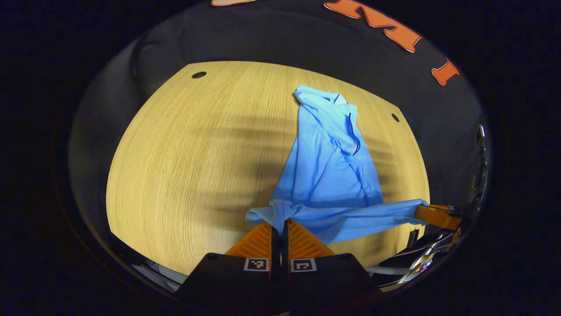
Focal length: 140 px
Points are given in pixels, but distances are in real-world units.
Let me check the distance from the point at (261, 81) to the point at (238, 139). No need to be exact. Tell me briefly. Approximately 23 cm.
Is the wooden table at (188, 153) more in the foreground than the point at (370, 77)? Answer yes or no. Yes
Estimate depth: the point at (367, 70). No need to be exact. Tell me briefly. Maybe 36 cm.
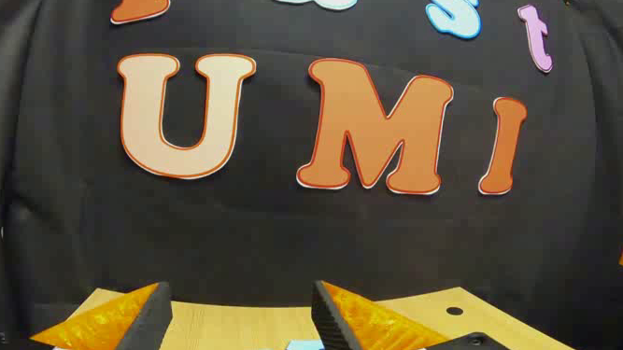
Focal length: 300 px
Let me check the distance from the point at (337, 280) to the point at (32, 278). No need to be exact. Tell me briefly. Approximately 78 cm.
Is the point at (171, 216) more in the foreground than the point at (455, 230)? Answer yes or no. Yes
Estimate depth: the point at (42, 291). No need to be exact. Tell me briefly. Maybe 47 cm.
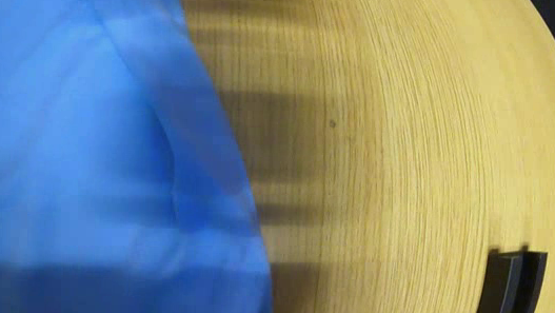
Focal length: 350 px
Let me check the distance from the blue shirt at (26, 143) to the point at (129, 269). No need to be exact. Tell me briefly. Approximately 7 cm.
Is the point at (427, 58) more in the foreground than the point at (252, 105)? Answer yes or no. No
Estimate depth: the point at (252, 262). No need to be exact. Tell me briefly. Maybe 13 cm.
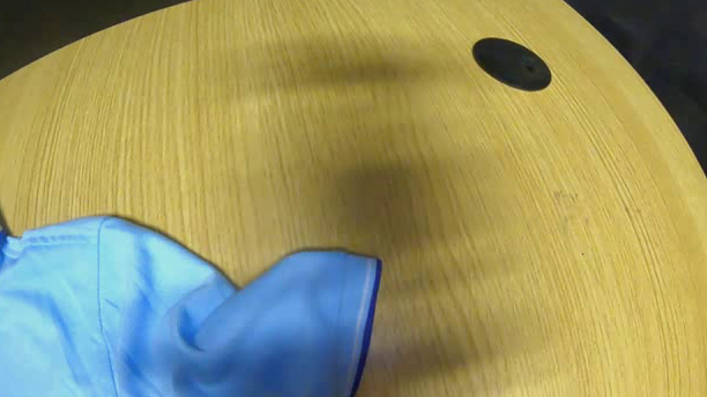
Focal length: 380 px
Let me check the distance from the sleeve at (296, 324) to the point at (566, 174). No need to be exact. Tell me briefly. Approximately 15 cm.
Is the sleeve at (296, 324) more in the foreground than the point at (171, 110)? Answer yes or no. Yes
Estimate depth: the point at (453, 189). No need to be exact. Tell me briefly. Maybe 16 cm.
